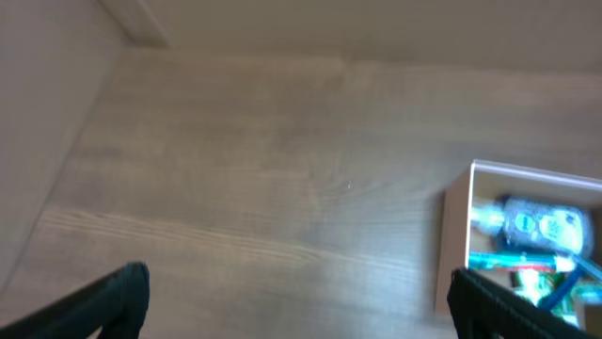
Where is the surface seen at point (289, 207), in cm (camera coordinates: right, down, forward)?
(-2.4, 5.9, 49.8)

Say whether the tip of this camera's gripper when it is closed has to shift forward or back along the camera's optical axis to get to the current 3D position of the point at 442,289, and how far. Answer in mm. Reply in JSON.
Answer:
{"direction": "forward", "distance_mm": 314}

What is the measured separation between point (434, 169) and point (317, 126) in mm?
210

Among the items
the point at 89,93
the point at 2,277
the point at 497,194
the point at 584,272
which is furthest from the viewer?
the point at 89,93

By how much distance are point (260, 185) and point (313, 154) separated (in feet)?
0.34

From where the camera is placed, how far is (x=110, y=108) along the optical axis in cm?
61.7

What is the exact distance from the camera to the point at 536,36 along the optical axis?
0.49 meters

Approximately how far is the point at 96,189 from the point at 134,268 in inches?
22.30

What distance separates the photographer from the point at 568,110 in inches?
20.09

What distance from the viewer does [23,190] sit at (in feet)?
1.72

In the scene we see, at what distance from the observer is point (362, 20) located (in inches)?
20.62

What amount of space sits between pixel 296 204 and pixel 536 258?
1.103 ft

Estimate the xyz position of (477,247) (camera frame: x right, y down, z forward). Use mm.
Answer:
(250, 110, 438)

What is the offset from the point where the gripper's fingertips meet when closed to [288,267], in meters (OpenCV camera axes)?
(-0.023, 0.113, 0.367)

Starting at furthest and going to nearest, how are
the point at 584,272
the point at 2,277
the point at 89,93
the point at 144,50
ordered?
the point at 144,50, the point at 89,93, the point at 2,277, the point at 584,272

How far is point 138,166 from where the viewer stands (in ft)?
1.83

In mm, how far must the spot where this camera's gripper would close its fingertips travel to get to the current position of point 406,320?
394

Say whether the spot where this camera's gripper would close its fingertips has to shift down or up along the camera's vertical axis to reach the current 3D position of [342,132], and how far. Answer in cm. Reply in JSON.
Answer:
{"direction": "up", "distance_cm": 10.2}

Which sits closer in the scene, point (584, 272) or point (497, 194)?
point (584, 272)

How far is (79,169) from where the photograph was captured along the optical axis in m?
0.57

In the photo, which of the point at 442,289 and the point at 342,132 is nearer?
the point at 442,289

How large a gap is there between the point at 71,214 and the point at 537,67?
0.88 meters

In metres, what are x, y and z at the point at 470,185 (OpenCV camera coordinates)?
(0.209, 0.018, 0.380)

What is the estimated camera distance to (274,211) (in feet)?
1.64

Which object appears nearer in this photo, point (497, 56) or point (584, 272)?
point (584, 272)

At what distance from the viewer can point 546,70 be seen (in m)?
0.54

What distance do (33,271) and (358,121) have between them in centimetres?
60.6
